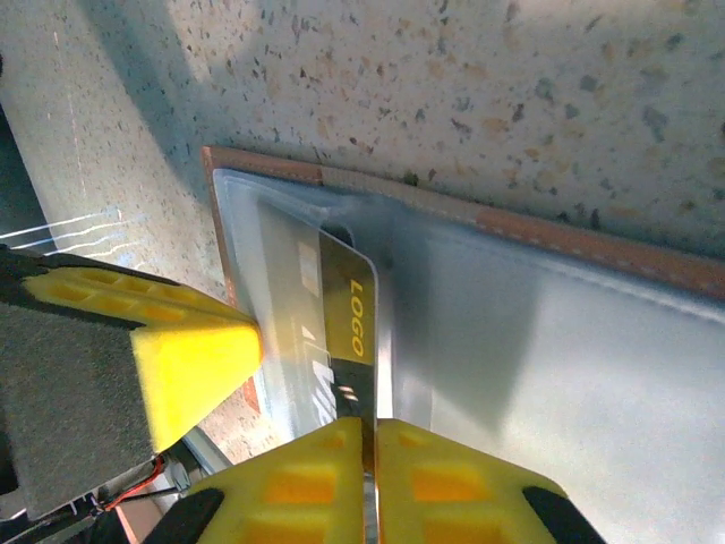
the dark card seen at (x=346, y=323) depth - 9.3 cm
camera distance the spot at pixel (x=28, y=64) minus the spot at pixel (x=15, y=274) - 18.0 cm
the spot at pixel (x=395, y=289) distance from lens - 9.0 cm
range to the spot at pixel (x=636, y=237) - 6.1 cm
the spot at pixel (x=259, y=340) z-depth - 13.9 cm
shallower of the spot at pixel (x=305, y=410) and the spot at pixel (x=451, y=473) - the spot at pixel (x=451, y=473)
